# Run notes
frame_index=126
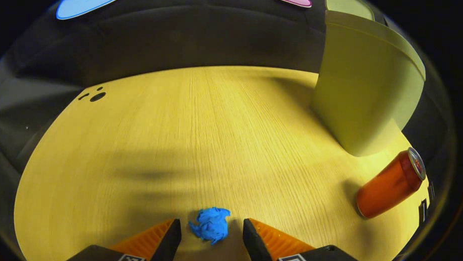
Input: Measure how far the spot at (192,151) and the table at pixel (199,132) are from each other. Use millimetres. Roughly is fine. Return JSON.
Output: {"answer_mm": 46}
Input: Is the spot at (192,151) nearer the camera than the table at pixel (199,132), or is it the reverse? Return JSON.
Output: {"answer": "spot at (192,151)"}
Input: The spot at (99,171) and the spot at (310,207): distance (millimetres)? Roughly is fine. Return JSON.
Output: {"answer_mm": 301}
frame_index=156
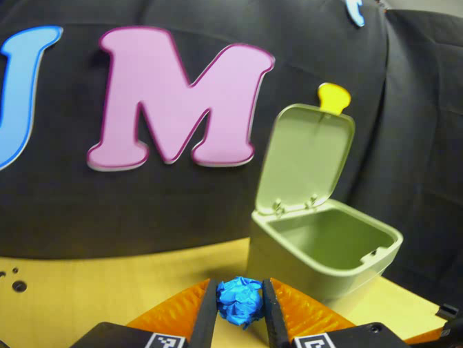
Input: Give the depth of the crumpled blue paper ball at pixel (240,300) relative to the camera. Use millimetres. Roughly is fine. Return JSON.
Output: {"answer_mm": 107}
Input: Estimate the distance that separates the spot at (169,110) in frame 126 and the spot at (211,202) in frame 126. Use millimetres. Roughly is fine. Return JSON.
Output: {"answer_mm": 210}
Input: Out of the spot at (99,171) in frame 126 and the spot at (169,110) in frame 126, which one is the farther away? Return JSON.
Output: {"answer": "spot at (169,110) in frame 126"}
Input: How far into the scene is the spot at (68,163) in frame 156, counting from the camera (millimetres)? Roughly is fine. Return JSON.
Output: {"answer_mm": 330}
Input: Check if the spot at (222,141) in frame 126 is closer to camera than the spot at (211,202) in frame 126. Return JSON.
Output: {"answer": false}
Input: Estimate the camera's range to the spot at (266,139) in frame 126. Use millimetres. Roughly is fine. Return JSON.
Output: {"answer_mm": 252}
